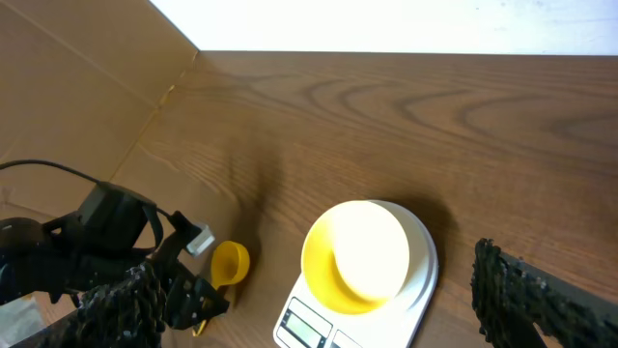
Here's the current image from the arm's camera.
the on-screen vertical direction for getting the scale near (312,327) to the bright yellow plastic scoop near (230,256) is up
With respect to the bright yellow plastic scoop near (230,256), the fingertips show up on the right side of the frame.
